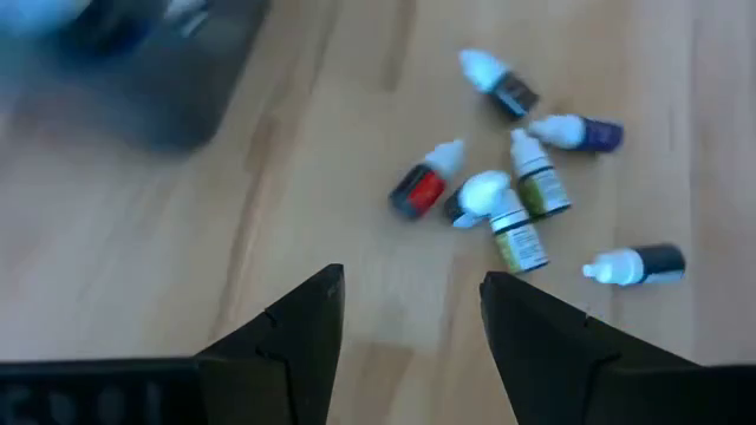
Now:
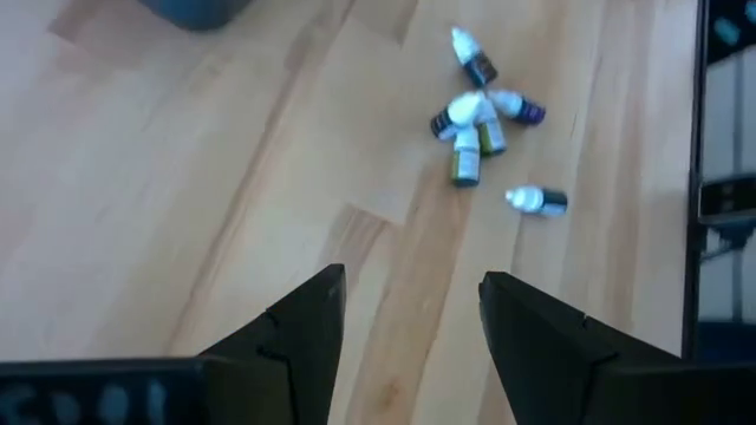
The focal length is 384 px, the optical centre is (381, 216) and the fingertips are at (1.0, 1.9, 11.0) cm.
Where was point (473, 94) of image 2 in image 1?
[506, 137]
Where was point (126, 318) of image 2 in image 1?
out of view
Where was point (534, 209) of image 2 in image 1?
[632, 281]
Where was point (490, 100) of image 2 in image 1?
[534, 138]
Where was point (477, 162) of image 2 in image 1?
[535, 238]
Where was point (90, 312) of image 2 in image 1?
out of view
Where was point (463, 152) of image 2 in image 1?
[511, 232]
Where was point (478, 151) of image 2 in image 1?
[529, 219]
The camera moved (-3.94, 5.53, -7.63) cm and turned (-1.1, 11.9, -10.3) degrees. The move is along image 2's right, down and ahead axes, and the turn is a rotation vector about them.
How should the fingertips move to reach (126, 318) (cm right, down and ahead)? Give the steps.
Same point in image 1: out of view, so can't triangulate
Depth ≈ 18.4 cm
Right of the camera ≈ -12.4 cm
Down from the camera ≈ 5.0 cm
Offset = (right, down, depth) − fingertips = (-12.4, 5.0, 18.4) − (1.0, 1.9, 11.0) = (-13.4, 3.1, 7.4) cm
Would closing now pinch that exact spot? no
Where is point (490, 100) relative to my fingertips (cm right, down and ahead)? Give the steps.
Same point in image 1: (534, 138)
Lens distortion: small
With the camera's turn undone = (534, 138) rotated by (1.1, -11.9, 10.3) degrees = (459, 155)
Shift in y = 155 − 100 = 55 px
Pixels from centre = 155 − 216 = -61 px
Depth = (focal length × move down − pixels from centre × move ahead) ÷ shift = (384 × 5.53 − (-61) × (-7.63)) ÷ 55 = (2123.52 − 465.43) ÷ 55 = 1658.09 ÷ 55 = 30.1 cm
Right of the camera = (x − centre x) × depth ÷ focal length = (490 − 381) × 30.1 ÷ 384 = 8.5 cm
Down from the camera = (y − centre y) × depth ÷ focal length = (100 − 216) × 30.1 ÷ 384 = -9.1 cm
Offset = (right, down, depth) − fingertips = (8.5, -9.1, 30.1) − (1.0, 1.9, 11.0) = (7.5, -11.0, 19.1) cm
Would closing now pinch that exact spot? no
